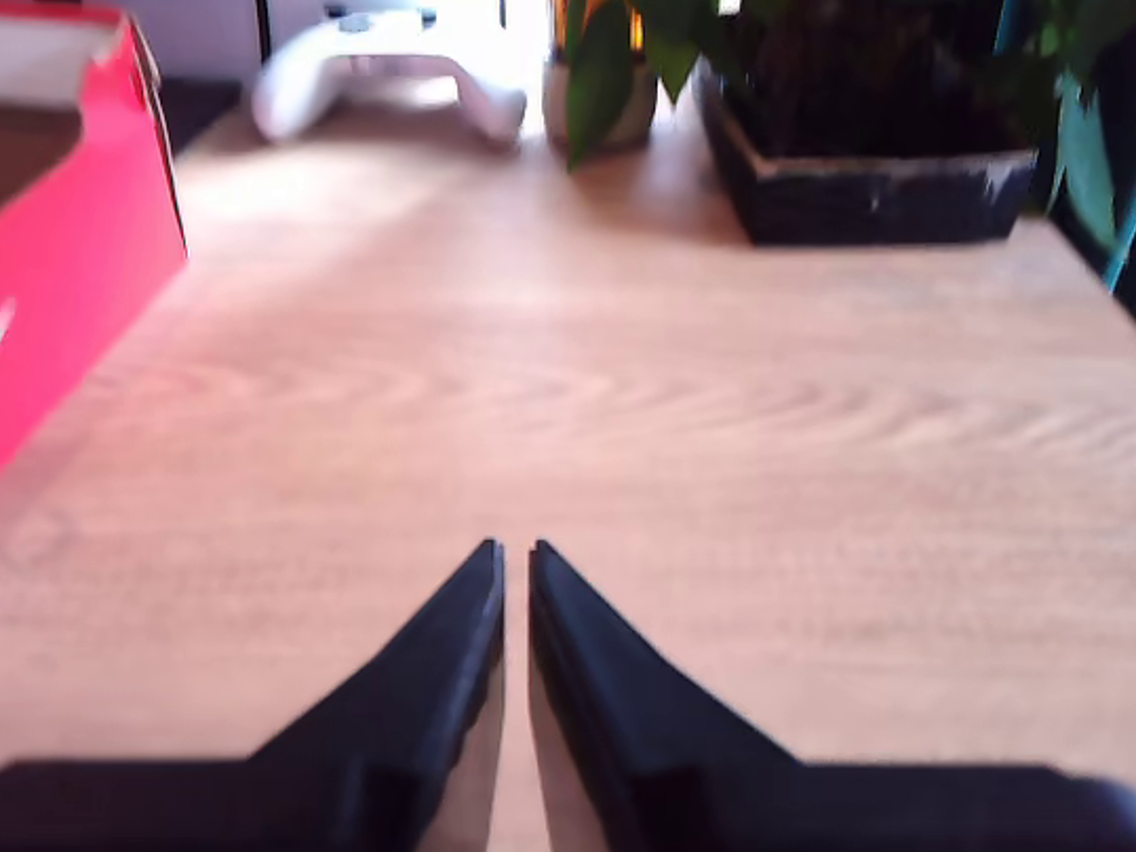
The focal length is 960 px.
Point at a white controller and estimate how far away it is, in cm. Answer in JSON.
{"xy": [315, 68], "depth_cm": 54.3}
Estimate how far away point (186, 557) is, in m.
0.293
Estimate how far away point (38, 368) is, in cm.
34.3
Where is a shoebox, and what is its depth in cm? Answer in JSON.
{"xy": [34, 98], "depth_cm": 39.5}
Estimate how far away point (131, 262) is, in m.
0.391
